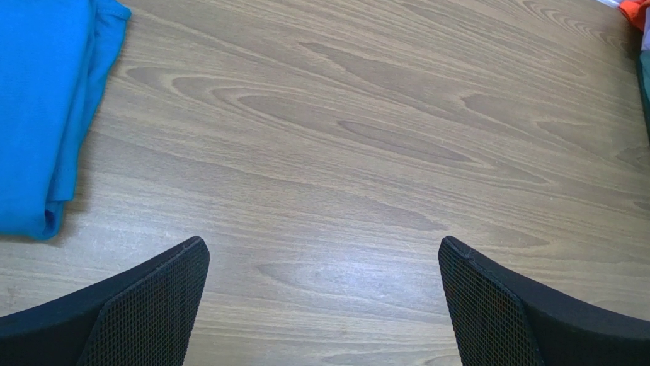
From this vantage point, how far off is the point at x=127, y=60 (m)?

0.351 m

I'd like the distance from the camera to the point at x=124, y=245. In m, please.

0.315 m

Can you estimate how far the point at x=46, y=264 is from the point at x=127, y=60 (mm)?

174 mm

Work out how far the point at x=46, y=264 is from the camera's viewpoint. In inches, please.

11.7 in

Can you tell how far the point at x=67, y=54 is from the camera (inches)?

11.8 in

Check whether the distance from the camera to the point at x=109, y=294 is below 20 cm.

yes

